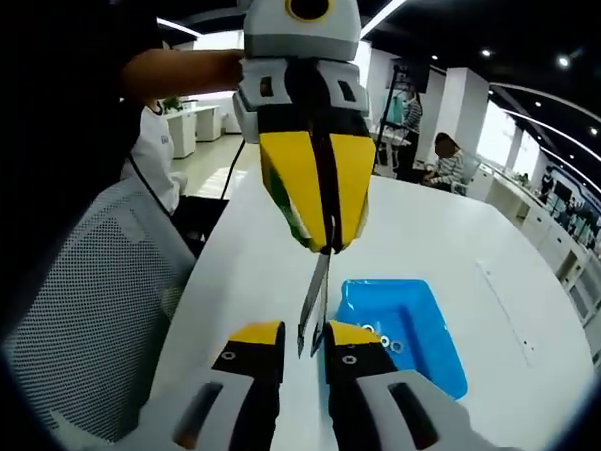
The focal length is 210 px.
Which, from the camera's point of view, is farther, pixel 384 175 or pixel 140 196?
pixel 384 175

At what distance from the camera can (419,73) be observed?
1.192 m

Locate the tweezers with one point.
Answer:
(311, 297)

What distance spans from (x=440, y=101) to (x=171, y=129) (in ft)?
16.442

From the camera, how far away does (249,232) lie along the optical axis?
370 millimetres

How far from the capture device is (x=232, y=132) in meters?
4.119

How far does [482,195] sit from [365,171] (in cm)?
326.6

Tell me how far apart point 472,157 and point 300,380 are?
2501 mm

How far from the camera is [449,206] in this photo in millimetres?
615

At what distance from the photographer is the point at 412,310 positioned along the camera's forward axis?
0.245m

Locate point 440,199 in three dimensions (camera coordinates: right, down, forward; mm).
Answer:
(514, -99, 649)

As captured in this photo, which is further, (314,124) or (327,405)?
(327,405)

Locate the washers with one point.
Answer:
(385, 341)

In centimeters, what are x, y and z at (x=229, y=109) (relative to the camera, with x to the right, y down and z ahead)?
(-151.8, -244.8, 378.6)

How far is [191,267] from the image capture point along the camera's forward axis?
295mm

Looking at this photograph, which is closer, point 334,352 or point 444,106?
point 334,352

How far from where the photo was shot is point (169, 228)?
261mm

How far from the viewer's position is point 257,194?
1.614ft

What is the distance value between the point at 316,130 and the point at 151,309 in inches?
10.94
